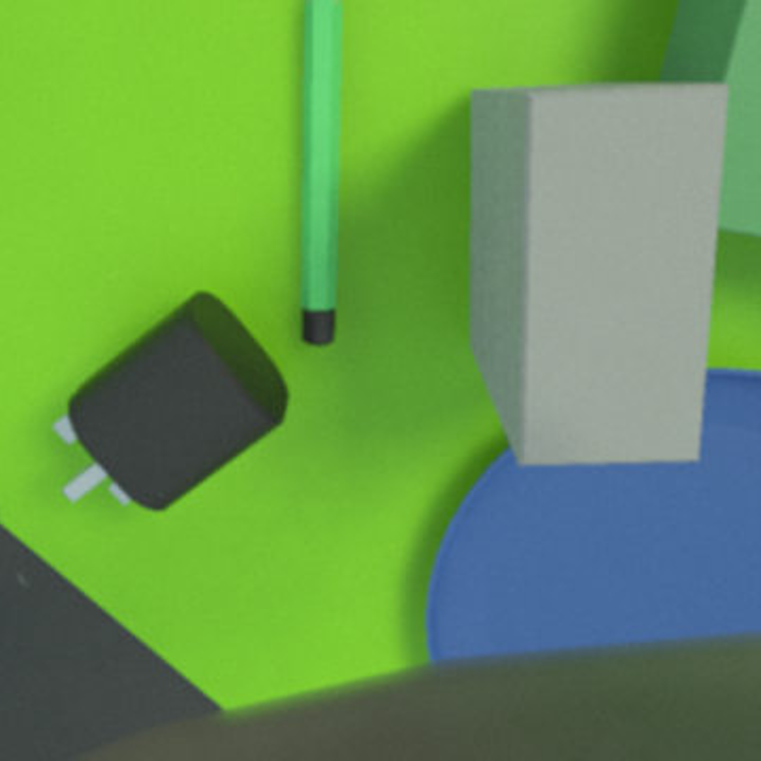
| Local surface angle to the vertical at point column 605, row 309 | 90° |
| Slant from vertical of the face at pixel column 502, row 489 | 67° |
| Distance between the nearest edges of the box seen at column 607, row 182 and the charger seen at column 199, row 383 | 4.8 cm |
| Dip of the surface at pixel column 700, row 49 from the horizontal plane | 90° |
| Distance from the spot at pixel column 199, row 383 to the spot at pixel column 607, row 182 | 10.1 cm |
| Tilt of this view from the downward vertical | 18° |
